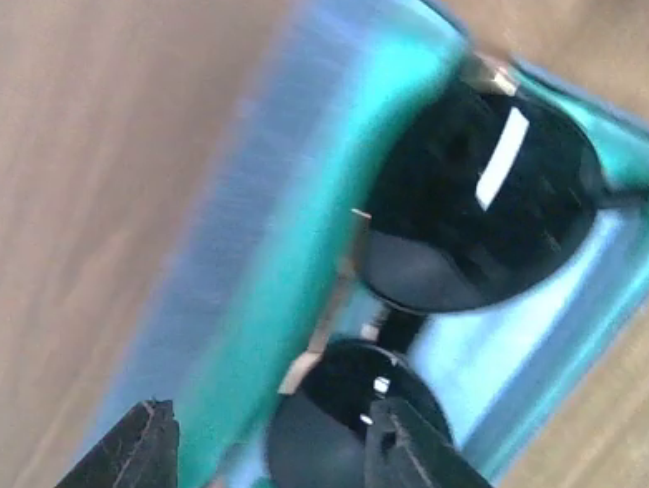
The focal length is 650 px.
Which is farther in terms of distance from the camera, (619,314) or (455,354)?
(455,354)

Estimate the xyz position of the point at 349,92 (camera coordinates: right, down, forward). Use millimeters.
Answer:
(4, -27, 115)

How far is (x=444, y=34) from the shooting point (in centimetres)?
14.7

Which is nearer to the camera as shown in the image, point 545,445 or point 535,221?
point 535,221

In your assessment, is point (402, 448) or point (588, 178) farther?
point (588, 178)

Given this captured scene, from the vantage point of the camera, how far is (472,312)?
0.169 meters

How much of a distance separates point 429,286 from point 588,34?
0.253 ft

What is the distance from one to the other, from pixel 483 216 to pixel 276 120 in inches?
2.50

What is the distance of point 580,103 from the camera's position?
0.160 m

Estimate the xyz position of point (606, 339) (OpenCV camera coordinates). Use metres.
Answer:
(0.068, 0.023, 0.165)

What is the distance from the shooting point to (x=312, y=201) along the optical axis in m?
0.132

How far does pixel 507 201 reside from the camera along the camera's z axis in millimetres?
158

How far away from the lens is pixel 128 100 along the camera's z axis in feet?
0.790

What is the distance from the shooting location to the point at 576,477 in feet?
0.605

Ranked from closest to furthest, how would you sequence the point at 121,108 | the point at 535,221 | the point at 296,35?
the point at 296,35 → the point at 535,221 → the point at 121,108

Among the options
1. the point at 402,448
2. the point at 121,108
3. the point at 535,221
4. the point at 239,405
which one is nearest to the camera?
the point at 402,448

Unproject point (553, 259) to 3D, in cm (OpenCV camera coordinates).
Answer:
(5.5, 0.4, 16.3)

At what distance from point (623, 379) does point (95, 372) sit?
19.2 centimetres

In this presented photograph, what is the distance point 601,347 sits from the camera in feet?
0.583

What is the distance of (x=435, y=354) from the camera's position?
0.631 feet

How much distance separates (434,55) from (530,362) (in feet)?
0.285

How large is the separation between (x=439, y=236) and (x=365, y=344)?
37 mm

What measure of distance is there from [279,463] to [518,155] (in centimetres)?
10.8
